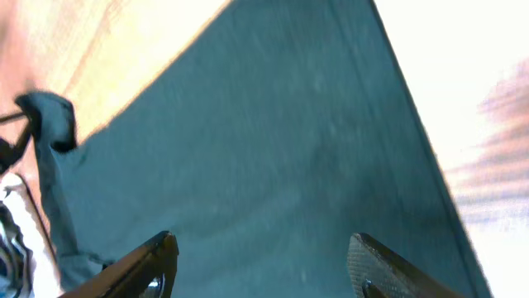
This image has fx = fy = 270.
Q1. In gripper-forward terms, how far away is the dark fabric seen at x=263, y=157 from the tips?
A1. 0.098 m

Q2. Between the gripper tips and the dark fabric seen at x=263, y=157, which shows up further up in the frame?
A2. the dark fabric seen at x=263, y=157

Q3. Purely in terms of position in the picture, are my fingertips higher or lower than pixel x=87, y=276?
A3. higher

